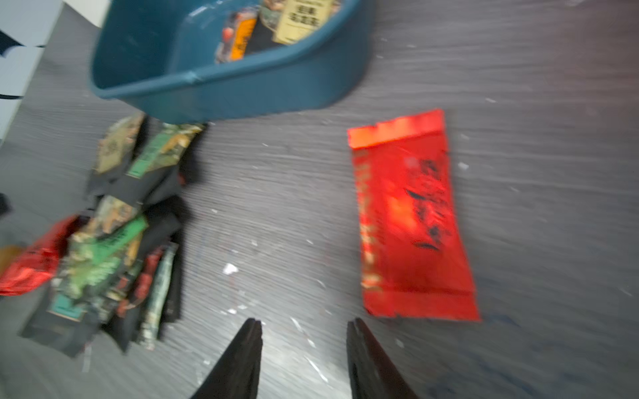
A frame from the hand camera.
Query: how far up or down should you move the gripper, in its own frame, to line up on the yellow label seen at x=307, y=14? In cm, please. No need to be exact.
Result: up by 13 cm
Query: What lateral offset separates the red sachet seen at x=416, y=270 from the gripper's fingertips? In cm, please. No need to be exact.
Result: right by 6 cm
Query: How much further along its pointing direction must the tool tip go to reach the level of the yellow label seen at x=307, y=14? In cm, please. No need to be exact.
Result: 14 cm
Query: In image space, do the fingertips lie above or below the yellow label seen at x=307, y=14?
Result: below
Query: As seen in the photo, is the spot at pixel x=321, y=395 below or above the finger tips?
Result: below
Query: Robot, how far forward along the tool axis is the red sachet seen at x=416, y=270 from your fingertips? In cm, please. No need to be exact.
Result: 3 cm
